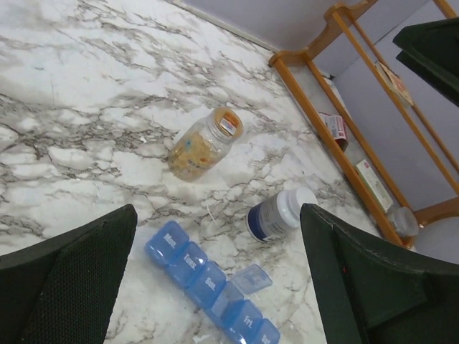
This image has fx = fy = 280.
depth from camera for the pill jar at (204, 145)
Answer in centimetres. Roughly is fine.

29 cm.

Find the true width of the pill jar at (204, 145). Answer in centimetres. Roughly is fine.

I'd estimate 5 cm.

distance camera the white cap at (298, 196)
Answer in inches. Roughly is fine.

I'd estimate 13 in.

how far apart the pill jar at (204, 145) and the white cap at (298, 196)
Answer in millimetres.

121 mm or so.

